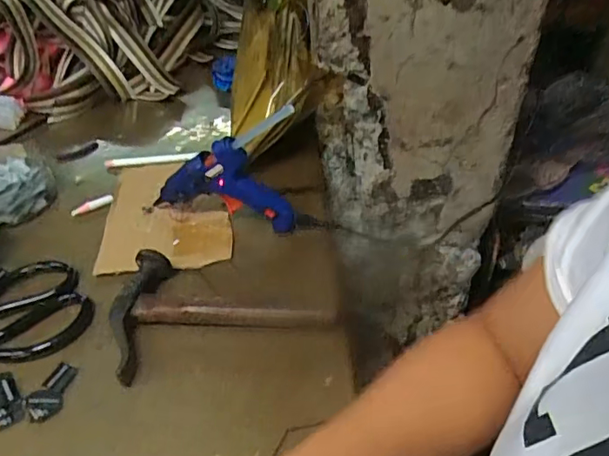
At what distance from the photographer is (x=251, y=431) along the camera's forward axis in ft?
1.254

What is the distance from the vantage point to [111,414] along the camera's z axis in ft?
1.312

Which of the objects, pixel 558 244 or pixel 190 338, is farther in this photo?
pixel 190 338

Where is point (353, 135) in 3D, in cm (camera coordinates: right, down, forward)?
(5.5, -10.4, 61.4)

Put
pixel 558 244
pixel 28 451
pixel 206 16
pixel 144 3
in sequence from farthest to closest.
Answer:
pixel 206 16 → pixel 144 3 → pixel 28 451 → pixel 558 244

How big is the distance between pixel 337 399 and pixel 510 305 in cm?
13.8

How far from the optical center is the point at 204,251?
0.521 meters

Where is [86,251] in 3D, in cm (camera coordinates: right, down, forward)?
(-21.6, 2.4, 53.9)

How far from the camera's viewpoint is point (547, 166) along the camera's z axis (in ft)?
2.576

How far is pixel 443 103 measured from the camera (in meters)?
0.547

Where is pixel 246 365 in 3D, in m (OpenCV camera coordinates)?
(-0.046, 0.109, 0.428)

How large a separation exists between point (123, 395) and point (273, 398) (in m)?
0.116

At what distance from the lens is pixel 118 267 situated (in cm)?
50.4

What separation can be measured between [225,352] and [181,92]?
440 mm

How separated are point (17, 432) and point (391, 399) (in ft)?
0.899

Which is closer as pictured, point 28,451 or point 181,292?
point 28,451

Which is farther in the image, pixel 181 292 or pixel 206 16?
pixel 206 16

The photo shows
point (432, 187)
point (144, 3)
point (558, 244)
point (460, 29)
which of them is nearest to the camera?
point (558, 244)

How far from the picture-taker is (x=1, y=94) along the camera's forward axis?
0.727 meters

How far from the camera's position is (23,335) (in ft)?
1.485

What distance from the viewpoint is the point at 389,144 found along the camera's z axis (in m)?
0.579

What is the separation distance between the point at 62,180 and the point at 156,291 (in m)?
0.243

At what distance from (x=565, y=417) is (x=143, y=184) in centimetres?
48.6
